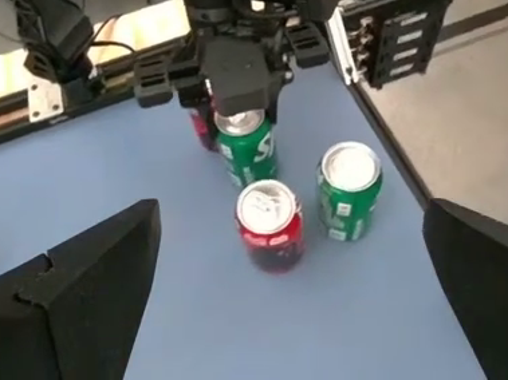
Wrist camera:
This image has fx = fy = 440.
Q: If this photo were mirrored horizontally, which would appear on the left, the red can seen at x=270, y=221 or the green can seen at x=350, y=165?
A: the green can
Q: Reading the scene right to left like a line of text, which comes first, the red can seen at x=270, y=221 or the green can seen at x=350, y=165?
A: the green can
